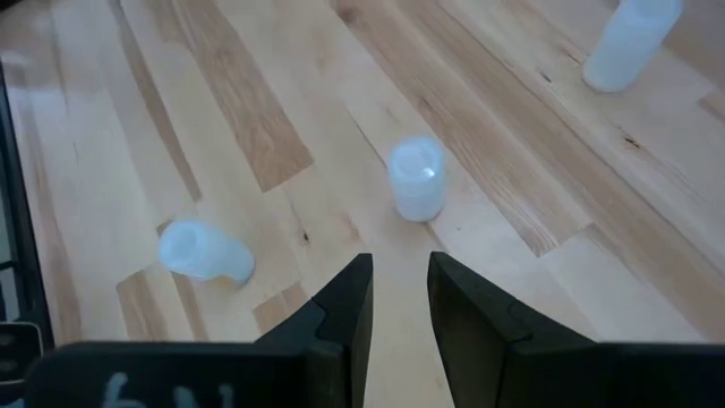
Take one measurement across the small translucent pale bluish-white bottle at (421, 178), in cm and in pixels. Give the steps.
True size ~ 3.1 cm
Edge pixels: (390, 181), (444, 177)
Size in the image = sqrt((444 - 390)**2 + (181 - 177)**2) = 54 px
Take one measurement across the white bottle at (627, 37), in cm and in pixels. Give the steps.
True size ~ 3.6 cm
Edge pixels: (607, 25), (654, 55)
Size in the image = sqrt((654 - 607)**2 + (55 - 25)**2) = 56 px
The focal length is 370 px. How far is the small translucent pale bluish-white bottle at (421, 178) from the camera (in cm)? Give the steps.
Distance = focal length * true size / size in the image = 370 * 3.1 / 54 = 21.2 cm
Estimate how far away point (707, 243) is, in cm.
22.0
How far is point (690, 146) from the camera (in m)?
0.242
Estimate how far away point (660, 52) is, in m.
0.270
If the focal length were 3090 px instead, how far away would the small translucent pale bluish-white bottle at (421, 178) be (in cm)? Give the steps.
Distance = focal length * true size / size in the image = 3090 * 3.1 / 54 = 177.4 cm
